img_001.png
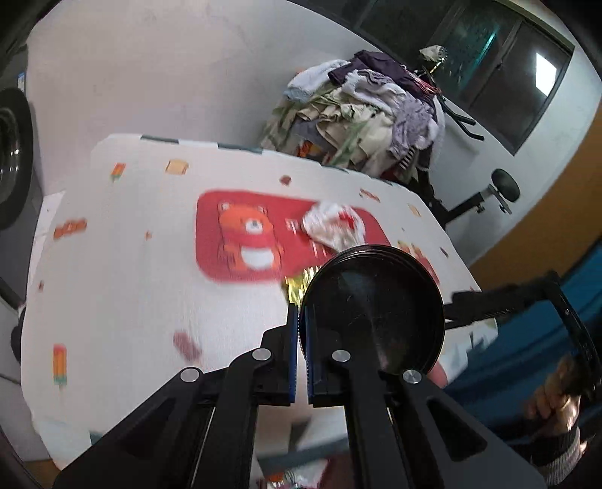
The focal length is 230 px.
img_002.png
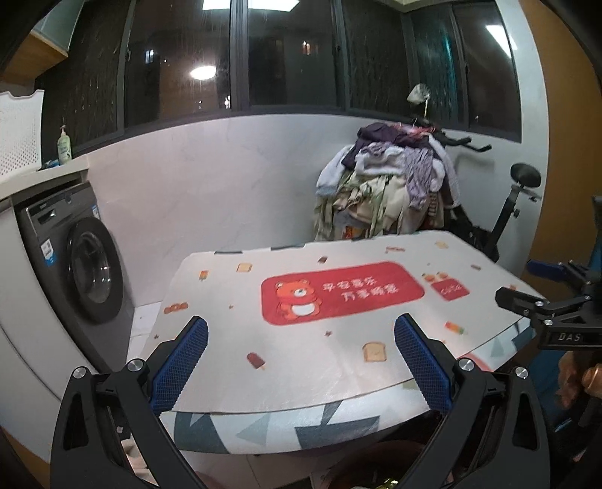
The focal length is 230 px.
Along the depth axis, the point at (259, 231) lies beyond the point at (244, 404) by 1079mm.
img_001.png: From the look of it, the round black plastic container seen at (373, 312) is 142mm from the camera.
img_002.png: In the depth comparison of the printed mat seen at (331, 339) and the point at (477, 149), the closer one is the printed mat seen at (331, 339).
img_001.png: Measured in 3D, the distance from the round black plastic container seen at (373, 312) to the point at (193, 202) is 309mm.
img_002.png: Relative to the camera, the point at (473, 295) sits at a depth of 449mm.
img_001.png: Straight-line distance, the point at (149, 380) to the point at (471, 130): 1782mm.
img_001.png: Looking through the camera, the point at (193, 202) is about 333mm away.
